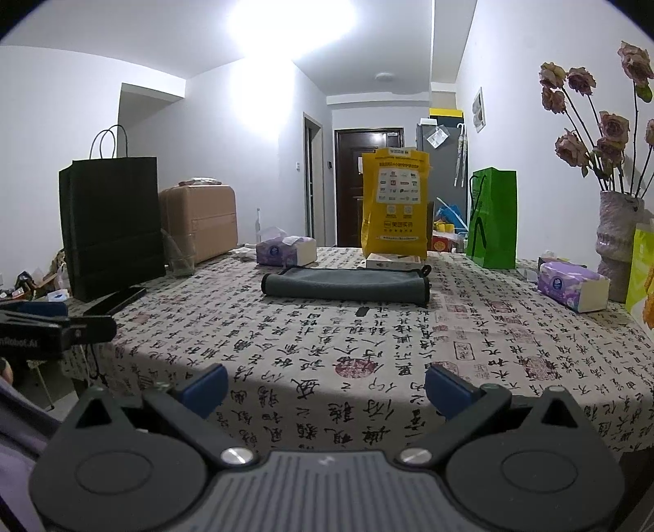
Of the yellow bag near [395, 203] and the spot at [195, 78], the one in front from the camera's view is the yellow bag near [395, 203].
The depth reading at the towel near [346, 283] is 0.509 metres.
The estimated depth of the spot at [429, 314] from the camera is 0.438 metres.
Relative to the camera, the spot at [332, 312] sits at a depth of 0.458 metres.
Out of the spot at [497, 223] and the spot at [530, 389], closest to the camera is the spot at [530, 389].
